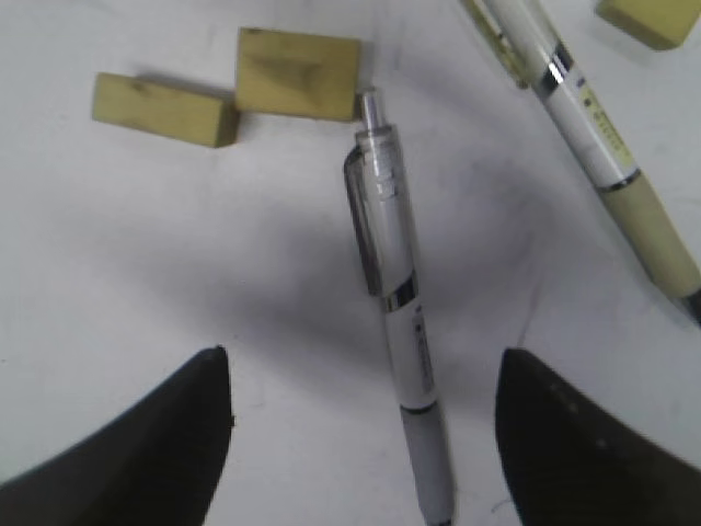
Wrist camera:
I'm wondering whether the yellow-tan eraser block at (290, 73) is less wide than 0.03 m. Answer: yes
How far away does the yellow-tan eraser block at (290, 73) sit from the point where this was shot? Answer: 133 mm
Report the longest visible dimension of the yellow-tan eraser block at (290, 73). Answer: 30 mm
